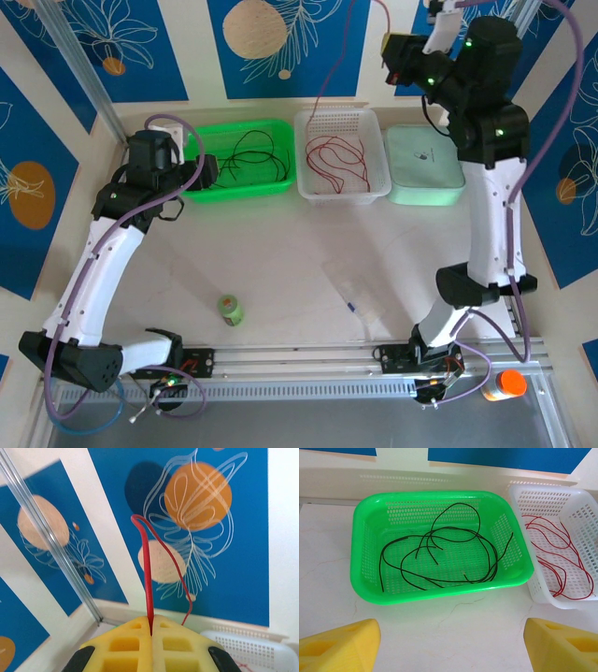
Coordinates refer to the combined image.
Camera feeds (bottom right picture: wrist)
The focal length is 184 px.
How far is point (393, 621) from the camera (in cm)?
39.0
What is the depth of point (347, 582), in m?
0.415
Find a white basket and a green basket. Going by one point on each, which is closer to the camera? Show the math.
White basket: at (579, 499), depth ~ 54.6 cm
Green basket: at (364, 518), depth ~ 40.5 cm
Comparison: 40.5 < 54.6
Closer to the camera: green basket
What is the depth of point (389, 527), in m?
0.487
